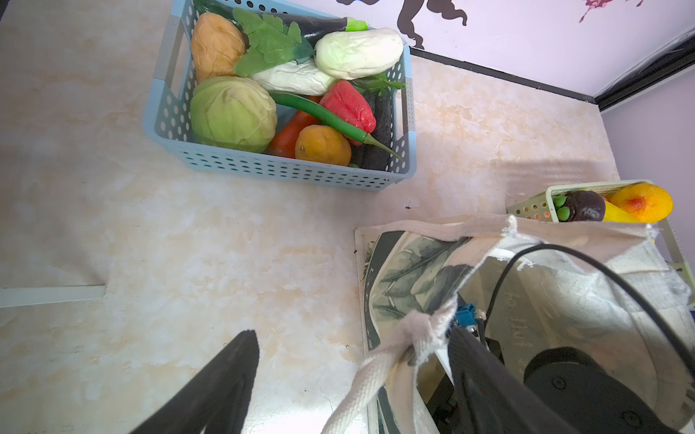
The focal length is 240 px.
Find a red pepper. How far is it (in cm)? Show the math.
Position in the image: (344, 100)
Endpoints: (329, 90), (375, 120)
Size in the image = sqrt((375 - 329)**2 + (120 - 90)**2) = 55 px
Actual size ~ 7.2 cm
Distance = focal length * actual size / size in the image = 240 * 7.2 / 55 = 31.4 cm
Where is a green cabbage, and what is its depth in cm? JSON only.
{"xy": [232, 106], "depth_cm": 25.4}
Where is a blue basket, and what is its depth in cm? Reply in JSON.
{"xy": [167, 116], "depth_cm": 25.5}
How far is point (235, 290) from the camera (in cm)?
29.2
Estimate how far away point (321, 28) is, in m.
0.302
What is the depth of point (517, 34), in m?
0.497
